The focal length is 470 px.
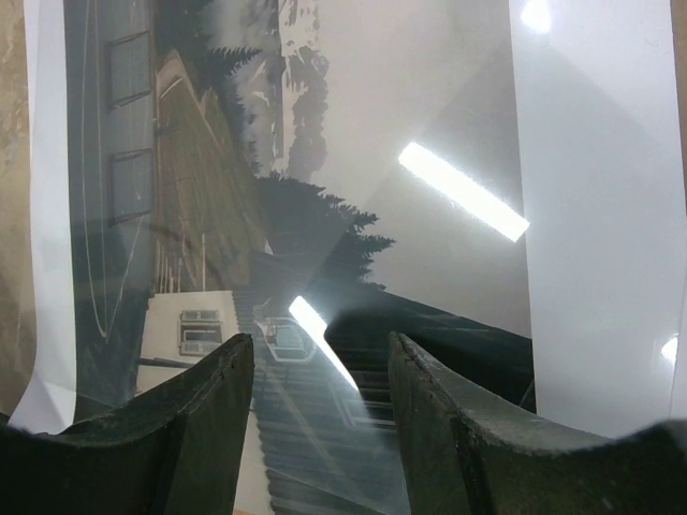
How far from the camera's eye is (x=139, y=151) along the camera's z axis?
0.702 feet

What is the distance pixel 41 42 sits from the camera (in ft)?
0.843

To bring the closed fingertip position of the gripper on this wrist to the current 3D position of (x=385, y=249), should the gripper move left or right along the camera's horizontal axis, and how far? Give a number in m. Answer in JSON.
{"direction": "right", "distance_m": 0.022}

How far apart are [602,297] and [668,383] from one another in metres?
0.025

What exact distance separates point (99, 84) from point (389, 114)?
163 mm

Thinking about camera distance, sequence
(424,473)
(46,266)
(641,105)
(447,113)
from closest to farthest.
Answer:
1. (424,473)
2. (641,105)
3. (447,113)
4. (46,266)

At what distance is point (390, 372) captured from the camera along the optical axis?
0.472ft

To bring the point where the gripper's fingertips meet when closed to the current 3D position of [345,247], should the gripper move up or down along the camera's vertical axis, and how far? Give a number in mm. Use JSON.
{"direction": "up", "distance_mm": 32}

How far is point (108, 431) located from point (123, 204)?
0.571 ft

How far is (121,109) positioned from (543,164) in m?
0.191

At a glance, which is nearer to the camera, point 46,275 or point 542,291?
point 542,291

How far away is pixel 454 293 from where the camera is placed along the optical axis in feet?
0.469

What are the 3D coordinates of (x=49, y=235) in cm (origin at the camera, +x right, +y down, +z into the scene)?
(-16.3, -1.2, 25.2)

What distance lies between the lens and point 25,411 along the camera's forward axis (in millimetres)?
266

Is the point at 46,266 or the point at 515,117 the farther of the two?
the point at 46,266

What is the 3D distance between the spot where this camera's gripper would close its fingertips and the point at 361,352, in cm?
1.7

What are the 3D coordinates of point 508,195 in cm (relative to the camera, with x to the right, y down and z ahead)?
(4.7, -1.8, 13.6)

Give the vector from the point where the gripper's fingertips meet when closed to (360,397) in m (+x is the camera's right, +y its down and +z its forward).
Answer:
(0.013, 0.019, 0.010)

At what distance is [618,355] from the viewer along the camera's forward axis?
12.2 cm

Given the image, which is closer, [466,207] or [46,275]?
[466,207]

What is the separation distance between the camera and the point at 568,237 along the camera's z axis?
0.422ft

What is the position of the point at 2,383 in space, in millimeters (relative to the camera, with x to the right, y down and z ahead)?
(-215, 80, 282)

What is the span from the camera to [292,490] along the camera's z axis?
170 millimetres

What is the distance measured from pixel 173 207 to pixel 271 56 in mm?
76

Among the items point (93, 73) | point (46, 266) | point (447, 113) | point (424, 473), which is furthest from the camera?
point (46, 266)

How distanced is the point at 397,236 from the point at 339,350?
0.044 meters

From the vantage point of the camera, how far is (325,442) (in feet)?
0.537
